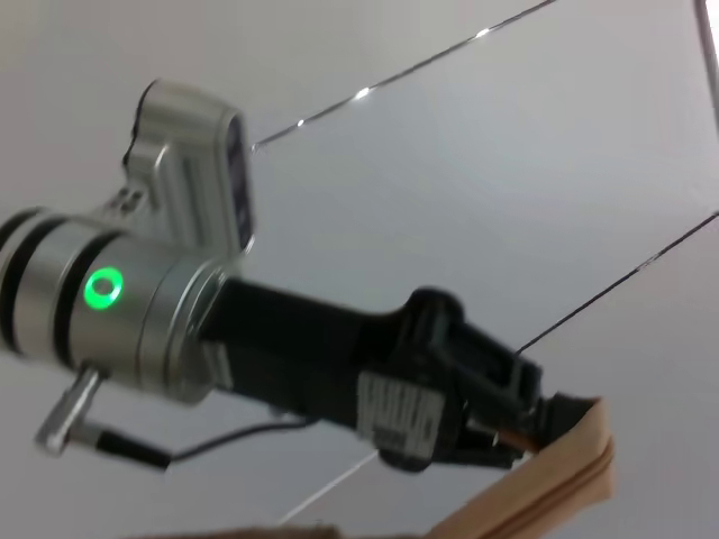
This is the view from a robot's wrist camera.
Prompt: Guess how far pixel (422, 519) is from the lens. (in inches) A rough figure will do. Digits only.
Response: 30

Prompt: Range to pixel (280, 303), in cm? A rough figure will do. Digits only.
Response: 33

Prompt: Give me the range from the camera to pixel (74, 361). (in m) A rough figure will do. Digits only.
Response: 0.34

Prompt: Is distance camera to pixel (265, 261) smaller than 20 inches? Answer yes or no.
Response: No

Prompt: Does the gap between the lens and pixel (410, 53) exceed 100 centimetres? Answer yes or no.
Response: No

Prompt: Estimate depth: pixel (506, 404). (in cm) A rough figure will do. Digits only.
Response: 30

